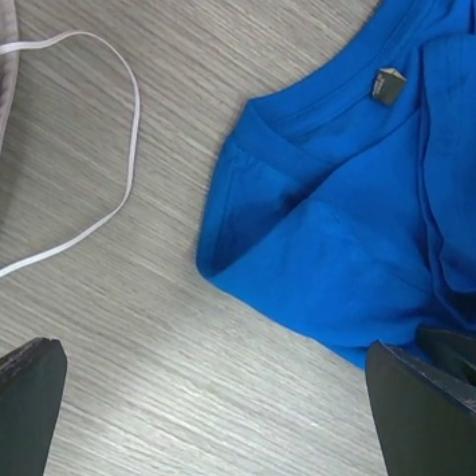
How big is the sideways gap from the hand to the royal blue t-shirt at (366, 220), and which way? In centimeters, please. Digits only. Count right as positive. 7.5
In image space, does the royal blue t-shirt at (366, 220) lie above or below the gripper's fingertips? above
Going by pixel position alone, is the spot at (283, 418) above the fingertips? no
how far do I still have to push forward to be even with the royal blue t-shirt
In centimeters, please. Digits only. 11.5
